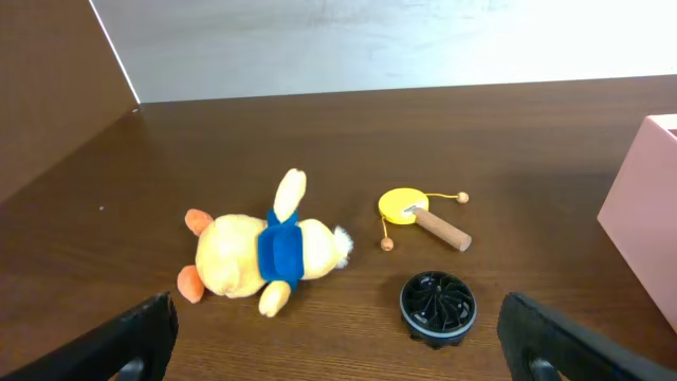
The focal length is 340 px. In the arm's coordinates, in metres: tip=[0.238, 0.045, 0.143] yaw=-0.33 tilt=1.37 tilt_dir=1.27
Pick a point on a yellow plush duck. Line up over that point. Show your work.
Yellow plush duck: at (280, 250)
Going straight down, the gripper lands: below the picture
Offset right in the picture ≈ -0.057 m
Offset up in the picture ≈ 0.124 m
Picture right, in the arm's axes = (cos(yaw), sin(yaw)) = (cos(-0.33), sin(-0.33)) = (0.946, -0.324)
Picture up, in the arm's axes = (-sin(yaw), cos(yaw)) = (0.324, 0.946)
Move = offset right × picture right + offset up × picture up = -0.057 × (0.946, -0.324) + 0.124 × (0.324, 0.946) = (-0.014, 0.136) m
Goal = tip + move = (0.238, 0.045) + (-0.014, 0.136) = (0.224, 0.181) m
Length of the move = √((-0.014)² + 0.136²) = 0.137 m
Already lined up (within 0.02 m)? 0.137 ≥ 0.02, so no
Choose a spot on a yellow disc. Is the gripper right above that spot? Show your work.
Yellow disc: at (403, 197)
Going straight down, the gripper lands: below the picture
Offset right in the picture ≈ 0.048 m
Offset up in the picture ≈ 0.218 m
Picture right, in the arm's axes = (cos(yaw), sin(yaw)) = (cos(-0.33), sin(-0.33)) = (0.946, -0.324)
Picture up, in the arm's axes = (-sin(yaw), cos(yaw)) = (0.324, 0.946)
Move = offset right × picture right + offset up × picture up = 0.048 × (0.946, -0.324) + 0.218 × (0.324, 0.946) = (0.116, 0.191) m
Goal = tip + move = (0.238, 0.045) + (0.116, 0.191) = (0.354, 0.236) m
Length of the move = √(0.116² + 0.191²) = 0.223 m
Lined up (within 0.02 m)? 0.223 ≥ 0.02, so no
